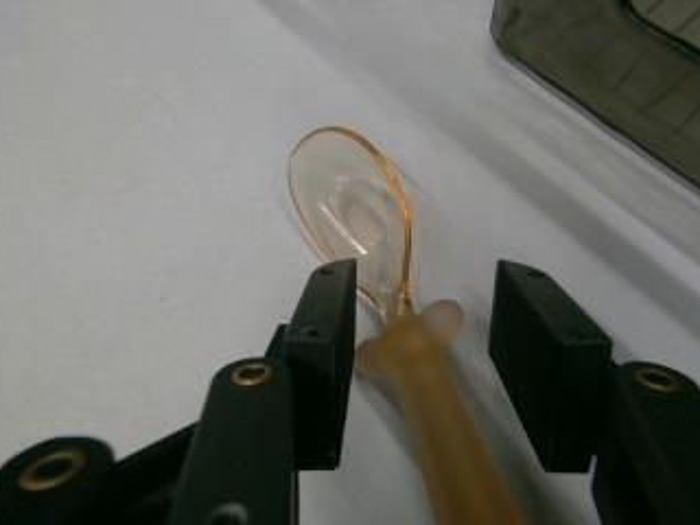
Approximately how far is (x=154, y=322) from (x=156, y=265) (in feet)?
0.05

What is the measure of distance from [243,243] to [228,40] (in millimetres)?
76

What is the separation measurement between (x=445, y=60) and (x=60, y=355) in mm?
134

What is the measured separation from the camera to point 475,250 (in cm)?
11.6

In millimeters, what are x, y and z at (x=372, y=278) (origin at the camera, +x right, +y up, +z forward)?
(6, -4, 114)

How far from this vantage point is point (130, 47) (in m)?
0.17

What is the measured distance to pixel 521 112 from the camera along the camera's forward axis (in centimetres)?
13.0

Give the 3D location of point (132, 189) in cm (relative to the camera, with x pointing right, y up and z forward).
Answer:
(-6.3, 2.1, 14.2)

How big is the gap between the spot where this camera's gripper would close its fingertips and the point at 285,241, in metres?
0.04

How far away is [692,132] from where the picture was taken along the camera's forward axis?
10.2 cm

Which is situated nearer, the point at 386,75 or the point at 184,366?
the point at 184,366

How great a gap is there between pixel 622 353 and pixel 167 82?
15.3cm

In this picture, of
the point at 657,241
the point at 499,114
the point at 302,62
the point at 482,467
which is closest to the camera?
the point at 482,467

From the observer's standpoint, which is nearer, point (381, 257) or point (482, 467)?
point (482, 467)

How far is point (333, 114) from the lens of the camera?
0.460 feet

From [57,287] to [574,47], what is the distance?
147mm

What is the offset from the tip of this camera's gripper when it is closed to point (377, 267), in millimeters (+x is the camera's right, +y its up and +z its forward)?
(-9, 5, 6)

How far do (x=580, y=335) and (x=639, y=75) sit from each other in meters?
0.07

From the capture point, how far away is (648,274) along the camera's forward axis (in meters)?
0.11

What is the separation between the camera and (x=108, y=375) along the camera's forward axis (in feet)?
0.39

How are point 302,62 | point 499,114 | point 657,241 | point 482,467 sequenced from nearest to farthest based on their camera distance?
1. point 482,467
2. point 657,241
3. point 499,114
4. point 302,62

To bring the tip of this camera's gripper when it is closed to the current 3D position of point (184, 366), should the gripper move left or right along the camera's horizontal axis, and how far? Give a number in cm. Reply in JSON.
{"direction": "left", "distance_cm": 5.5}

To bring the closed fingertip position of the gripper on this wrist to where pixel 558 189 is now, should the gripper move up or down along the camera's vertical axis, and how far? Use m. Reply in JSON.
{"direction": "up", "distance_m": 0.025}

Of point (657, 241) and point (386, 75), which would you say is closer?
point (657, 241)

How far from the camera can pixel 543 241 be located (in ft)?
0.37

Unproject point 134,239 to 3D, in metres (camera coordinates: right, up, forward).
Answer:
(-0.059, 0.006, 0.135)

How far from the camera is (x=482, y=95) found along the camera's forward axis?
134mm
